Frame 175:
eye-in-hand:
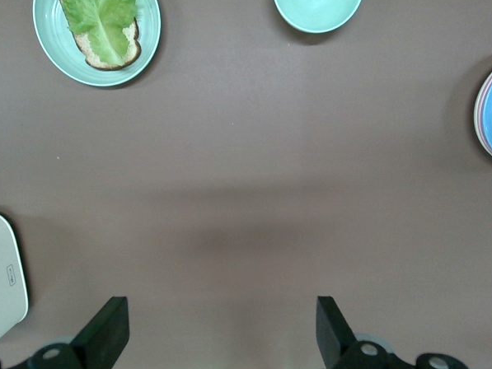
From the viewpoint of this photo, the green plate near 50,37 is 20.0 inches away.
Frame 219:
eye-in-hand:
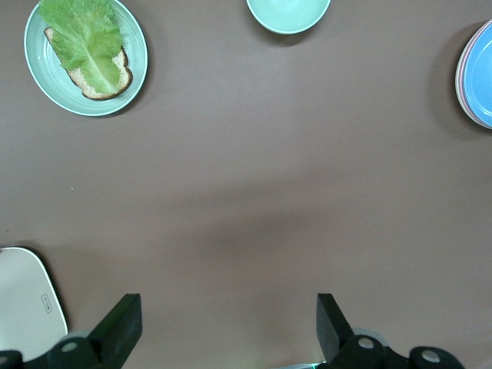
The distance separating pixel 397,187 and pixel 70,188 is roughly 24.6 inches.
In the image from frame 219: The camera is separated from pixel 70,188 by 22.1 inches.
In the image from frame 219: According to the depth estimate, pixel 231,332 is 25.0 inches from the camera.
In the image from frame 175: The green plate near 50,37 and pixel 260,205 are 17.6 inches apart.
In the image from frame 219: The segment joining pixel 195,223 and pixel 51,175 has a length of 11.2 inches.
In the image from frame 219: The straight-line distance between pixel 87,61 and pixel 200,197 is 11.7 inches.
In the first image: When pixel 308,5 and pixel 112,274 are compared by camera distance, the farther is pixel 112,274.
